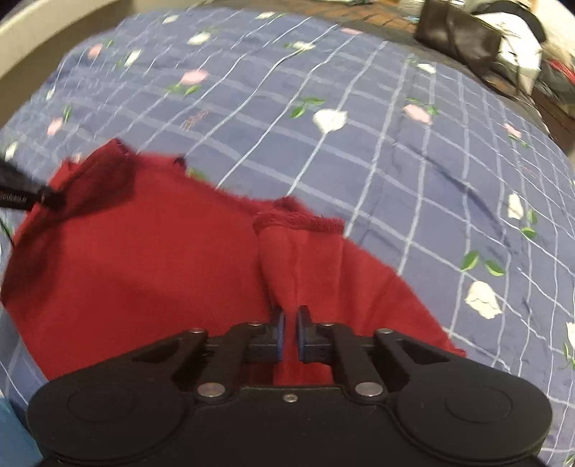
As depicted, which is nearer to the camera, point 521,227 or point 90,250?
point 90,250

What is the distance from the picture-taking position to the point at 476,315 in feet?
0.720

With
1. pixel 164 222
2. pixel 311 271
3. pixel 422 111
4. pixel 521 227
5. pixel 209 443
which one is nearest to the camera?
pixel 209 443

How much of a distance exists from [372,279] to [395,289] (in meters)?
0.024

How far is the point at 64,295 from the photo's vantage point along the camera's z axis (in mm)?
177

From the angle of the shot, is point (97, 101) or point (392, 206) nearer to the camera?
point (392, 206)

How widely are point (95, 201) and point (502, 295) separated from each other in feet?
1.501

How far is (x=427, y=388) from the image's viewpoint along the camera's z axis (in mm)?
53

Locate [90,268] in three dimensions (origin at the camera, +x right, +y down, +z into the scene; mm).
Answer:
(-181, 18, 192)

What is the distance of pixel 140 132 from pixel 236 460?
39.6 centimetres

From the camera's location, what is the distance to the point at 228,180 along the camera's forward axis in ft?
0.903

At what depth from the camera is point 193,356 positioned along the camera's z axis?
0.075 metres

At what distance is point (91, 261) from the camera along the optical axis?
0.639 ft

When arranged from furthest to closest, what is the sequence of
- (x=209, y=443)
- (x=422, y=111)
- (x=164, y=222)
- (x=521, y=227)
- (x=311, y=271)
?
(x=422, y=111)
(x=521, y=227)
(x=164, y=222)
(x=311, y=271)
(x=209, y=443)

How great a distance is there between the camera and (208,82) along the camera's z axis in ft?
1.201

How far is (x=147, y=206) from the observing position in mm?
230

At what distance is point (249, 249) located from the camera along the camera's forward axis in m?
0.218

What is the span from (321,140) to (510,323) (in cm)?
31.3

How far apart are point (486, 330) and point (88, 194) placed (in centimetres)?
43.8

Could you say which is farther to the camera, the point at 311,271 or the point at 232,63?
the point at 232,63

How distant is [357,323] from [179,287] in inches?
5.41

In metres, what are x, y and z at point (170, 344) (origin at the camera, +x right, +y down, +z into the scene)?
(-0.040, 0.032, 0.079)

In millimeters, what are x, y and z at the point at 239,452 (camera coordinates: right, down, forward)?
(-9, 37, 38)
